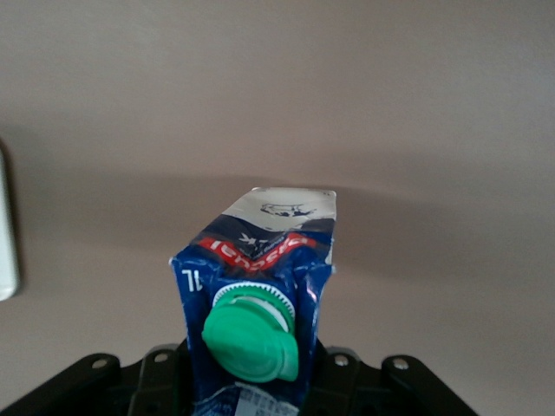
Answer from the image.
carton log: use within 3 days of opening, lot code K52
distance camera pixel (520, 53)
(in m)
roughly 0.320 metres

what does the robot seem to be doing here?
It seems to be gripping a drink carton, or closing in to grasp it.

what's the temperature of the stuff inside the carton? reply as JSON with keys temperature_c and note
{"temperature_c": null, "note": "can't tell the temperature from a photo"}

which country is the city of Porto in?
Porto is in Portugal.

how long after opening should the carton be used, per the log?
The log says to use it within 3 days of opening.

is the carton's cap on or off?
On

